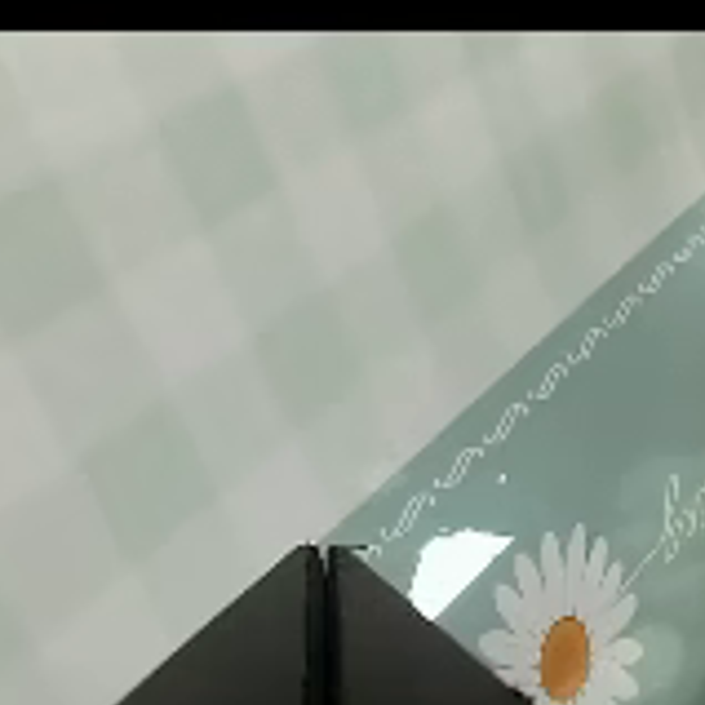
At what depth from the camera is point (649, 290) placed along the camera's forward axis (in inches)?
21.39

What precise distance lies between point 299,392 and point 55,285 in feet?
0.331

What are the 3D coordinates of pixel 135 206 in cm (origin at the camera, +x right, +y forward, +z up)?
(-7.0, 34.6, 4.7)

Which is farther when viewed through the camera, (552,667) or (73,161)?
(552,667)

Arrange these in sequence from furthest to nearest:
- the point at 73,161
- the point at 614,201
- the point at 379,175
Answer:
1. the point at 614,201
2. the point at 379,175
3. the point at 73,161

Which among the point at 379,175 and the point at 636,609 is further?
the point at 636,609

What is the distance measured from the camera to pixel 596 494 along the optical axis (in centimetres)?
50.7

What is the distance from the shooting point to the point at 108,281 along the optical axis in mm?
338

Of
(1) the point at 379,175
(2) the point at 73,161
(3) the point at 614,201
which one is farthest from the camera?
(3) the point at 614,201

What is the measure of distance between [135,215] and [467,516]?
19.2 centimetres

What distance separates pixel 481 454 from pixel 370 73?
0.532ft

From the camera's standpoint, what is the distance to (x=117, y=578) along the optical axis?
0.335 meters

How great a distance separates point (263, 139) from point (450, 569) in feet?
0.617

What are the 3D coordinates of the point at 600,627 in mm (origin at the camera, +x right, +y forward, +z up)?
(119, 504, -132)

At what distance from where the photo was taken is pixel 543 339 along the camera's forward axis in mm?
485

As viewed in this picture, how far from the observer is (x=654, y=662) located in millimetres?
534

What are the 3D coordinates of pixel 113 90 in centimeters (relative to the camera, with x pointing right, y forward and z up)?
(-7.6, 34.2, 8.3)

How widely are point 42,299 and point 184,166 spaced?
0.228ft

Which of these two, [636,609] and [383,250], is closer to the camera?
[383,250]

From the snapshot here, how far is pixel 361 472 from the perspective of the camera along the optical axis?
0.407 m

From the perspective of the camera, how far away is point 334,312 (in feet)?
1.315

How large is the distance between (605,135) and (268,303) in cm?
22.4

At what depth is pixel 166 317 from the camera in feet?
1.153
